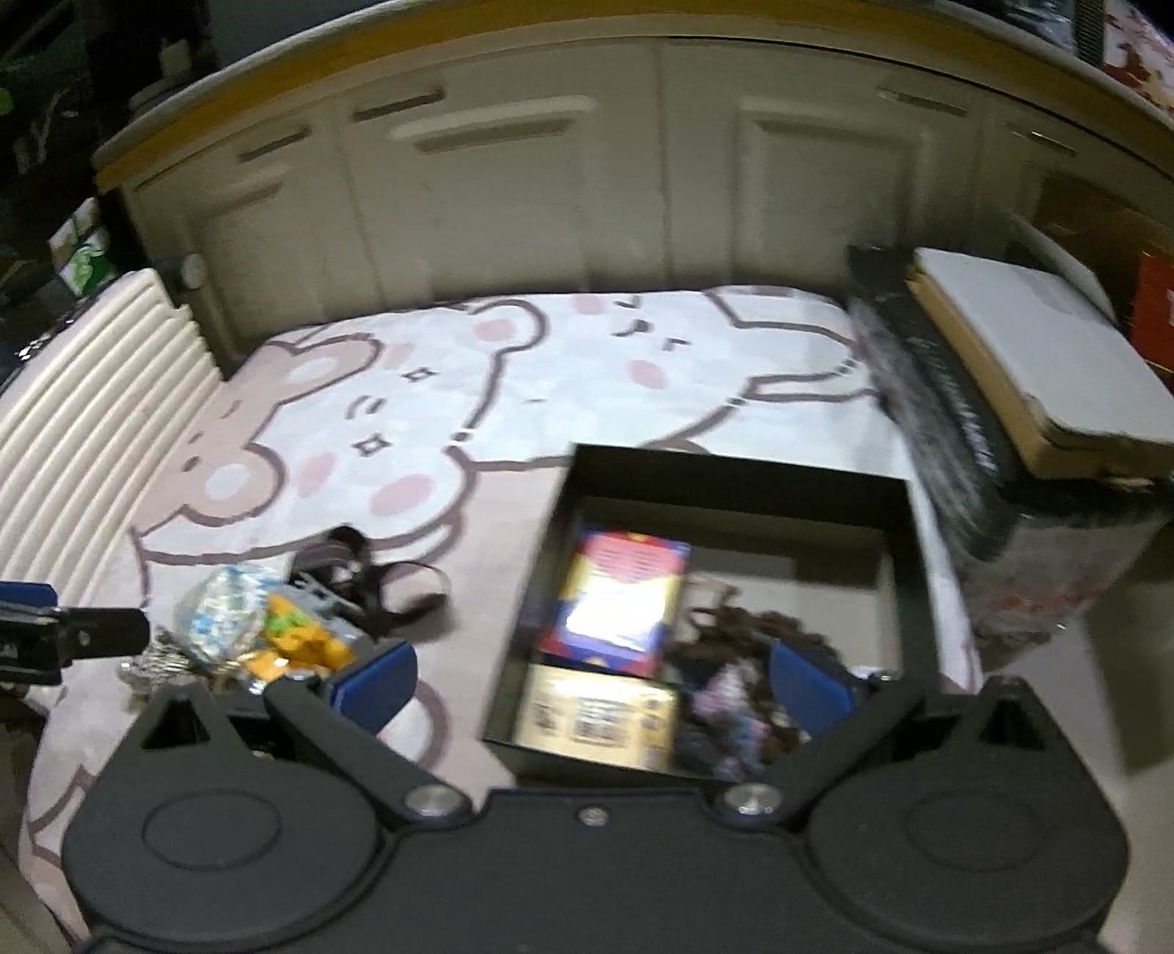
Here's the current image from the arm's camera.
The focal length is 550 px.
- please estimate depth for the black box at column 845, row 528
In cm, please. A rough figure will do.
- around 31 cm
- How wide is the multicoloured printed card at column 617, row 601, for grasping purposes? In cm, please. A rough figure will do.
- around 6 cm
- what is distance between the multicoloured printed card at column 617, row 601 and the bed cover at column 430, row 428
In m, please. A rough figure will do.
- around 0.24 m
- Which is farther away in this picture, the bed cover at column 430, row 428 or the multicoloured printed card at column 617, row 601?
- the bed cover
